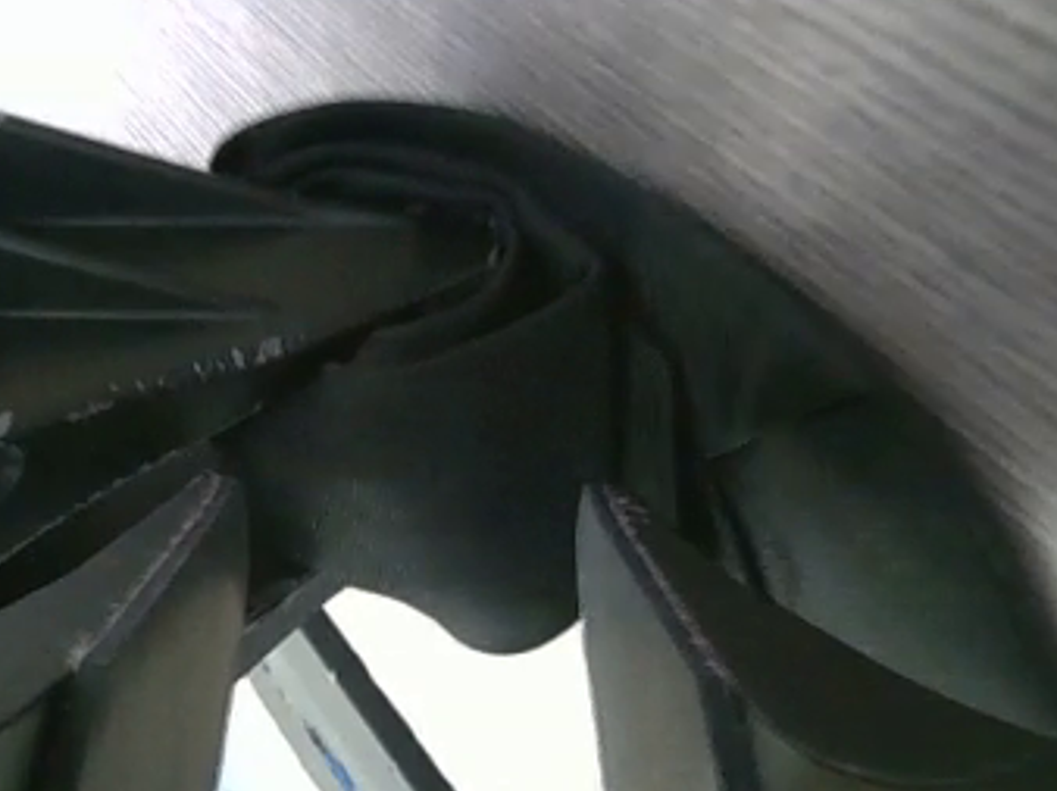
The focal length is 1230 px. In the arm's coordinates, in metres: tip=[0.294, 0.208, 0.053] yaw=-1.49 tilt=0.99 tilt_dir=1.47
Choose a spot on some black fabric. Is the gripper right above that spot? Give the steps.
Black fabric: at (630, 351)
Spot straight below the gripper: (589, 410)
Offset right in the picture ≈ -0.003 m
Offset up in the picture ≈ 0.004 m
Picture right, in the arm's axes = (cos(yaw), sin(yaw)) = (cos(-1.49), sin(-1.49)) = (0.081, -0.997)
Picture up, in the arm's axes = (-sin(yaw), cos(yaw)) = (0.997, 0.081)
Move = offset right · picture right + offset up · picture up = -0.003 · (0.081, -0.997) + 0.004 · (0.997, 0.081) = (0.004, 0.003) m
Goal = tip + move = (0.294, 0.208) + (0.004, 0.003) = (0.298, 0.211) m
Length of the move = √(0.004² + 0.003²) = 0.005 m
Lined up (within 0.02 m)? 0.005 < 0.02, so yes
